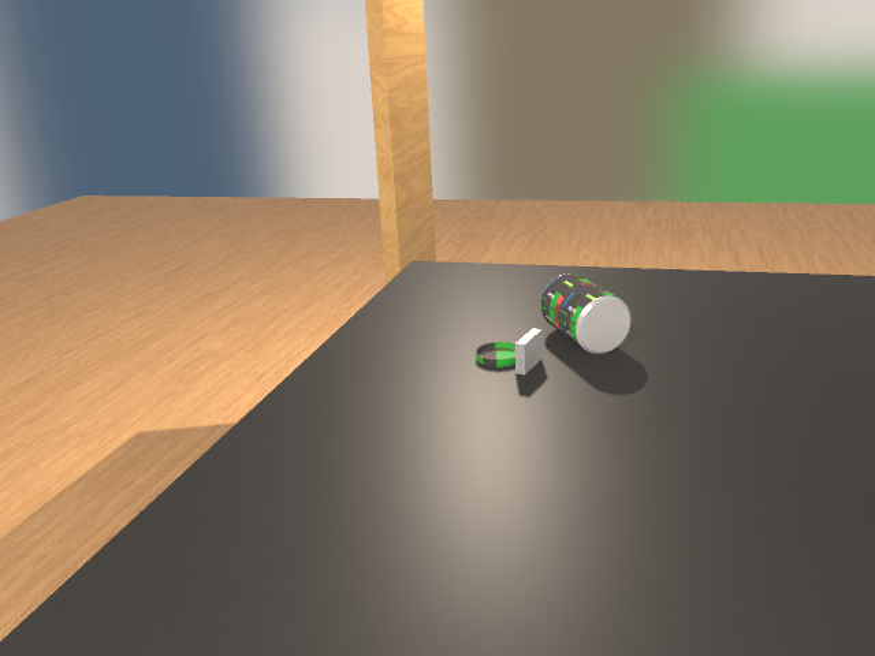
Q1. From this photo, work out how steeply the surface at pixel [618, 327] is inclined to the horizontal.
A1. 90°

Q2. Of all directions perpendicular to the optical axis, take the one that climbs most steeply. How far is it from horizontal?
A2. 69°

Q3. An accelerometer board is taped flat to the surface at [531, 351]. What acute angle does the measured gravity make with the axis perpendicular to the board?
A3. 90°

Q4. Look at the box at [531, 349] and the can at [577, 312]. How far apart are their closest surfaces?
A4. 3.7 centimetres

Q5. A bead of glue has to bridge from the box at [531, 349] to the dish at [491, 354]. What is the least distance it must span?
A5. 0.9 centimetres

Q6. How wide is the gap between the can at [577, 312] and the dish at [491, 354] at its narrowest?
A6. 5.8 centimetres

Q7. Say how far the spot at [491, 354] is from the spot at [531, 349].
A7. 6.7 centimetres

